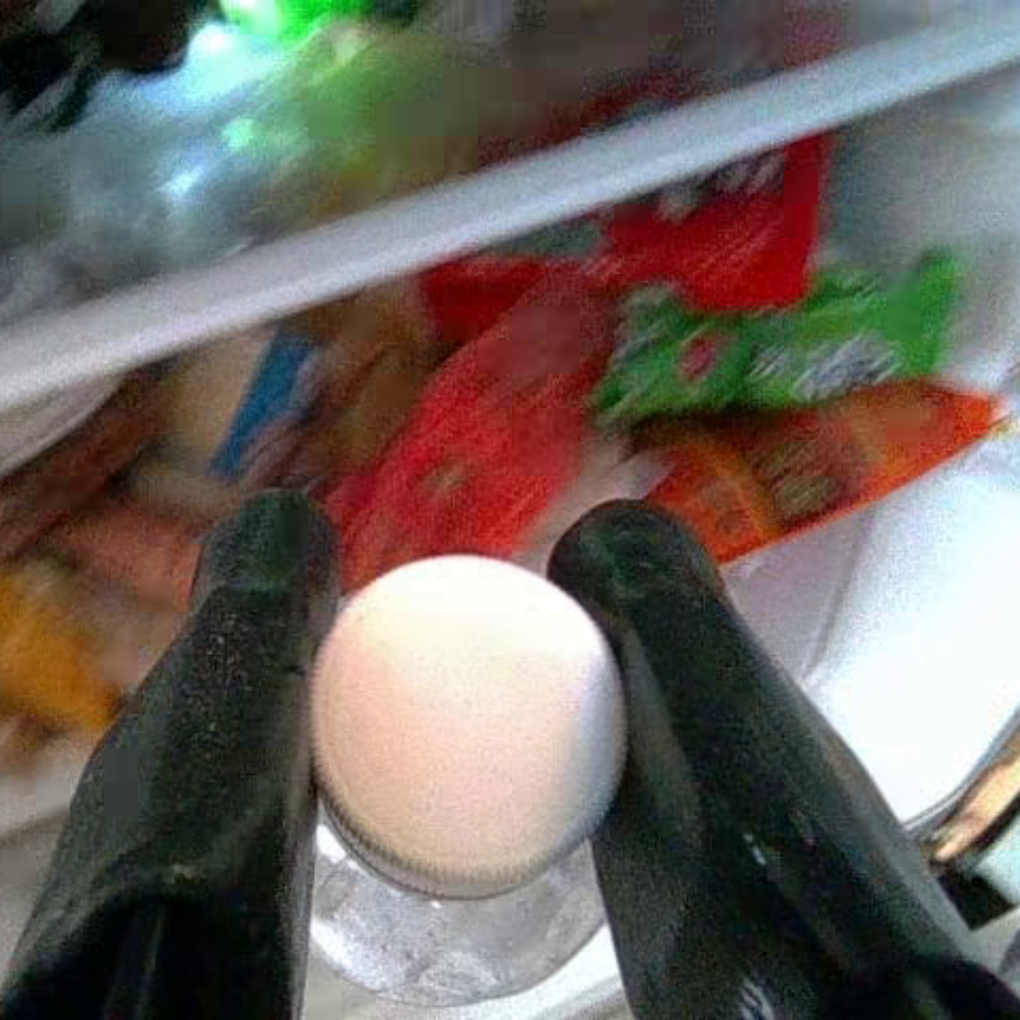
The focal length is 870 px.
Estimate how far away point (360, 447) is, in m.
0.440
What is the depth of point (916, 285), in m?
0.380
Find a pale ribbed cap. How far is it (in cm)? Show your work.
Location: (468, 691)
Opposite edges: (468, 557), (468, 895)
Size in pixels = 895 - 557 = 338 px
Actual size ~ 2.8 cm
Depth = focal length * actual size / size in pixels = 870 * 2.8 / 338 = 7.2 cm
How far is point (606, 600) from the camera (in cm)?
7.9
